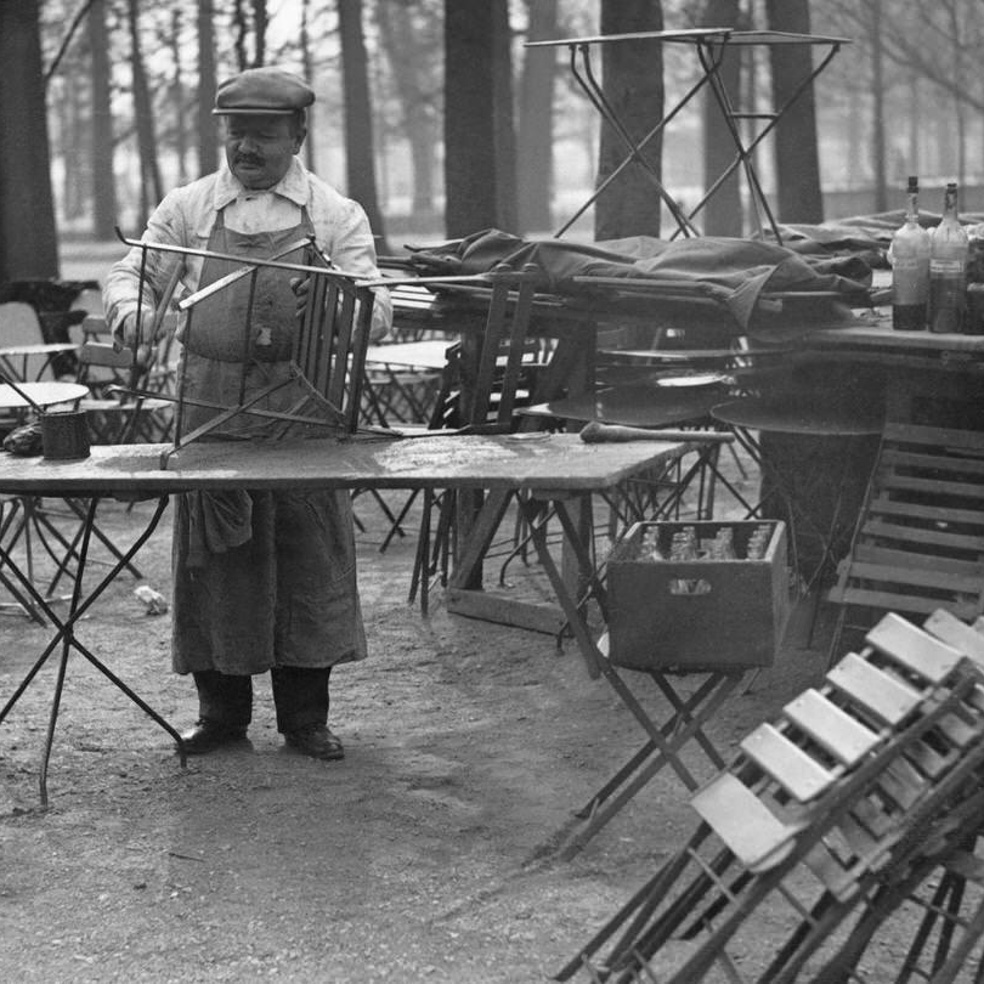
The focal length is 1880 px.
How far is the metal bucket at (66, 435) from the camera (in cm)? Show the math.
Opposite edges: (70, 410), (69, 462)
Physical span ≈ 14.0 cm
Span in pixels = √((70 − 69)² + (462 − 410)²) = 52 px
Depth = focal length × physical span ÷ span in pixels = 1880 × 14.0 ÷ 52 = 506.2 cm
